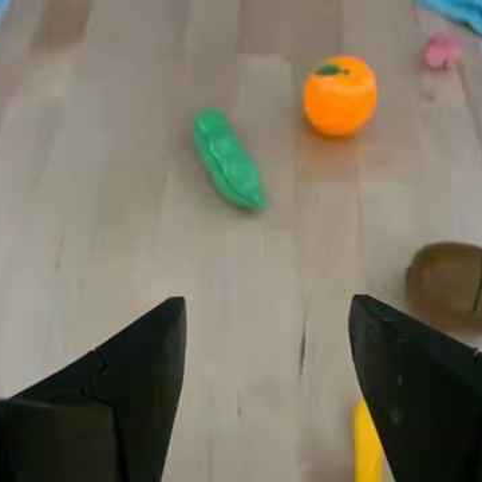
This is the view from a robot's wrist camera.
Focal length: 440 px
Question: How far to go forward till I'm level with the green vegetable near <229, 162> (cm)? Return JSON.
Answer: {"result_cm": 19.5}

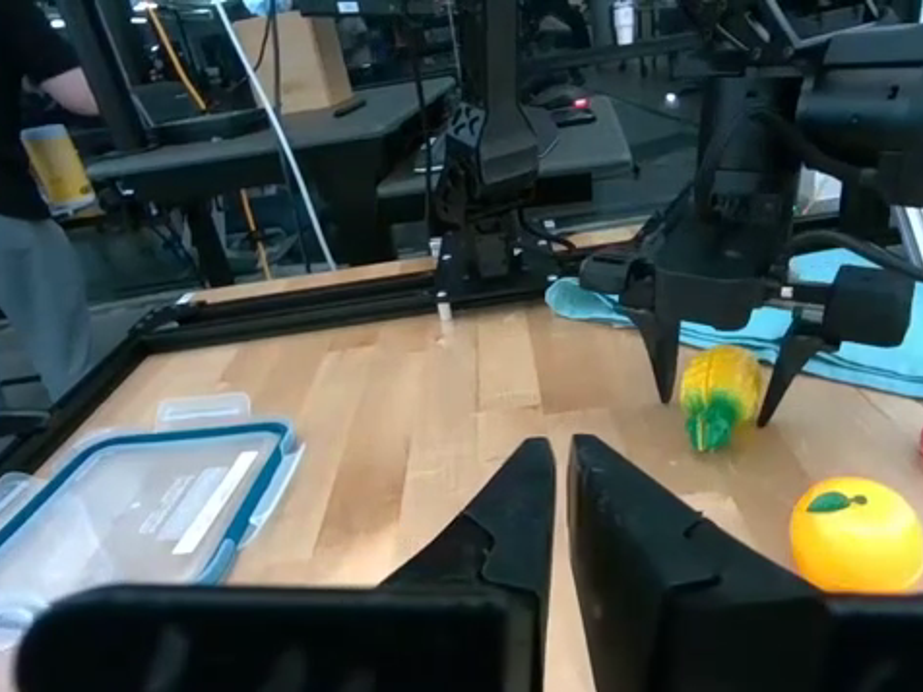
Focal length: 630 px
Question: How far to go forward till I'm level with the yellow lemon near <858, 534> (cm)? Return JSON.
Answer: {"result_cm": 11.8}

